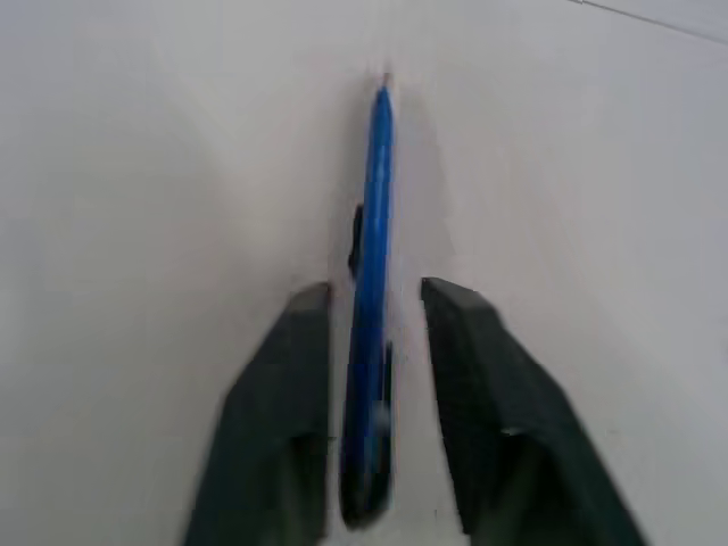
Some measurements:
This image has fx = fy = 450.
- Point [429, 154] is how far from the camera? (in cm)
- Around 13.2 cm.
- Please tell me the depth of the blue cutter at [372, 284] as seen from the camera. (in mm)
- 95 mm from the camera.
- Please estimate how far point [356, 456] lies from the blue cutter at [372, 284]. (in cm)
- Approximately 3.4 cm.
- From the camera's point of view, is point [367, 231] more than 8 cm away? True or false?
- True
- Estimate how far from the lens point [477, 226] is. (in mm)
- Close to 125 mm.
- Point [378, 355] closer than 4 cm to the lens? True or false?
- False
